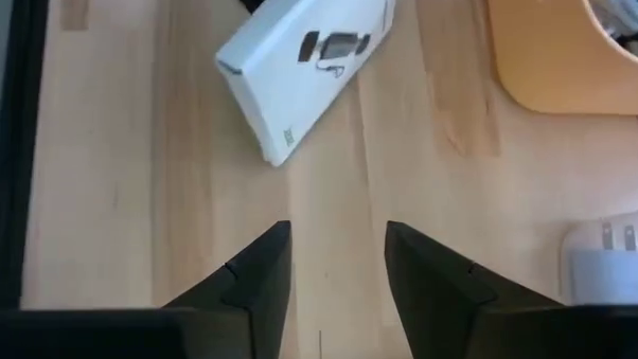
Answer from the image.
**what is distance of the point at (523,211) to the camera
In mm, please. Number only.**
198

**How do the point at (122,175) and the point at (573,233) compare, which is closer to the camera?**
point at (122,175)

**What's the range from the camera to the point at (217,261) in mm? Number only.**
162

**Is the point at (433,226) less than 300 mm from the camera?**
yes

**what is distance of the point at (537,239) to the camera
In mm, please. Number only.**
196

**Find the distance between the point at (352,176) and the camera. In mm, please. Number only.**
183

